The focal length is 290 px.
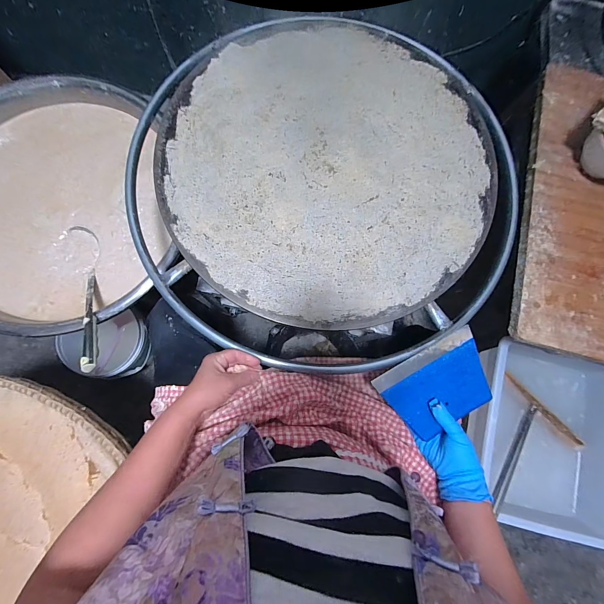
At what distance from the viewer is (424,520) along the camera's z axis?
0.24 metres

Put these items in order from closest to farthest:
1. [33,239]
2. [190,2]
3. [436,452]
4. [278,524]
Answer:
1. [278,524]
2. [436,452]
3. [33,239]
4. [190,2]

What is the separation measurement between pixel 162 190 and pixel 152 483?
0.42 metres

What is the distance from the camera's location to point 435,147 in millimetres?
527

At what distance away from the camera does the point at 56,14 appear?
843 millimetres

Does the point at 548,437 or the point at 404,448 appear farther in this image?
the point at 548,437

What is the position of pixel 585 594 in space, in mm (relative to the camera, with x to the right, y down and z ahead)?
(890, 922, 930)

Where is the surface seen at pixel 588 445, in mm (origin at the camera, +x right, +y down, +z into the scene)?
(625, 316, 655)

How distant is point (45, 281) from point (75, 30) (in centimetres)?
84.3

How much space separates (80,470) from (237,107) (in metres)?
0.72

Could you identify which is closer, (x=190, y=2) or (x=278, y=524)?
(x=278, y=524)

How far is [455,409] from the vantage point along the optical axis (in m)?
0.47

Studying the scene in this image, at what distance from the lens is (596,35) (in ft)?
2.12

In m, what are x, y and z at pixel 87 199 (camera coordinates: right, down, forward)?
(-0.502, -0.237, 0.658)

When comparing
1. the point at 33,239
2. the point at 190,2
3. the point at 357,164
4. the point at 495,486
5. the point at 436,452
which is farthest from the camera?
the point at 190,2

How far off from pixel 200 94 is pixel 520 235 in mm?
624

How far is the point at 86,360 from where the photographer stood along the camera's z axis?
0.50 m

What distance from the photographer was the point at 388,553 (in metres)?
0.21

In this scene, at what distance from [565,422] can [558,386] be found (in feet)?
0.26

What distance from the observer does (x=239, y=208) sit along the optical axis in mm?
476

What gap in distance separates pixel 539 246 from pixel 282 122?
0.50 m

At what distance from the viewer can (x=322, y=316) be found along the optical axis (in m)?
0.45
